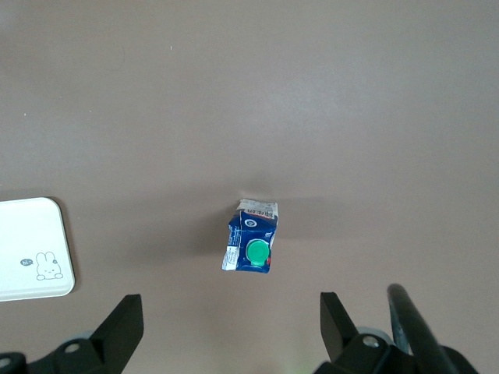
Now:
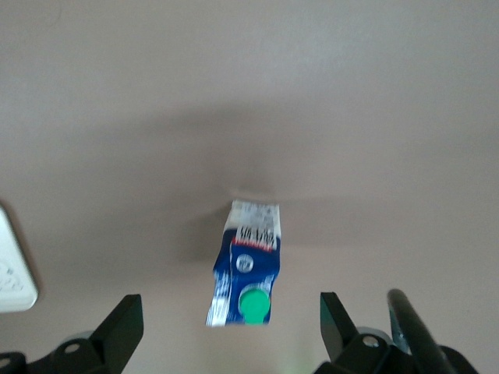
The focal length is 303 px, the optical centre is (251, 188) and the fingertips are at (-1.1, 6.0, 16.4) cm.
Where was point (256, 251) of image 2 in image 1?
[259, 218]
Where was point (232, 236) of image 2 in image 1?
[241, 210]
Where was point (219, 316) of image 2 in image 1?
[231, 262]
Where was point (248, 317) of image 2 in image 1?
[253, 259]
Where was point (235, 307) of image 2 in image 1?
[244, 254]
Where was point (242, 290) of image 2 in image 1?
[249, 242]
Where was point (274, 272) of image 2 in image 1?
[272, 230]
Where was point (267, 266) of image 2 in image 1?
[266, 225]
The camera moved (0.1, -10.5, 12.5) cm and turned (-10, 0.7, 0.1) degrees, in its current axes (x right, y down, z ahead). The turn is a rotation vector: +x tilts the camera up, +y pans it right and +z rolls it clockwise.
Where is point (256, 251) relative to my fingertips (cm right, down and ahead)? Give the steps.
Same point in image 1: (259, 218)
Lens distortion: small
Without the rotation = (259, 218) rotated by (10, -0.7, -0.1) degrees = (255, 165)
Parallax in y = 165 - 251 = -86 px
Pixels from centre = 165 - 188 = -23 px
Depth = (focal length × move down - pixels from centre × move ahead) / parallax = (303 × (-10.5) - (-23) × 12.5) / (-86) = (-3181.5 - (-287.5)) / (-86) = -2894 / (-86) = 33.7 cm
Right of the camera = (x - centre x) × depth / focal length = (256 - 251) × 33.7 / 303 = 0.6 cm
Down from the camera = (y - centre y) × depth / focal length = (251 - 188) × 33.7 / 303 = 7.0 cm
Offset = (right, down, depth) - fingertips = (0.6, 7.0, 33.7) - (-1.1, 6.0, 16.4) = (1.7, 1.0, 17.3) cm
If I closed now, would that point be between the fingertips? no
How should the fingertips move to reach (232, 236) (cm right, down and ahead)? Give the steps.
Same point in image 1: (241, 210)
Lens distortion: small
Without the rotation = (241, 210) rotated by (10, -0.7, -0.1) degrees = (237, 157)
Parallax in y = 157 - 236 = -79 px
Pixels from centre = 157 - 188 = -31 px
Depth = (focal length × move down - pixels from centre × move ahead) / parallax = (303 × (-10.5) - (-31) × 12.5) / (-79) = (-3181.5 - (-387.5)) / (-79) = -2794 / (-79) = 35.4 cm
Right of the camera = (x - centre x) × depth / focal length = (232 - 251) × 35.4 / 303 = -2.2 cm
Down from the camera = (y - centre y) × depth / focal length = (236 - 188) × 35.4 / 303 = 5.6 cm
Offset = (right, down, depth) - fingertips = (-2.2, 5.6, 35.4) - (-1.1, 6.0, 16.4) = (-1.1, -0.4, 19.0) cm
If I closed now, would that point be between the fingertips? no
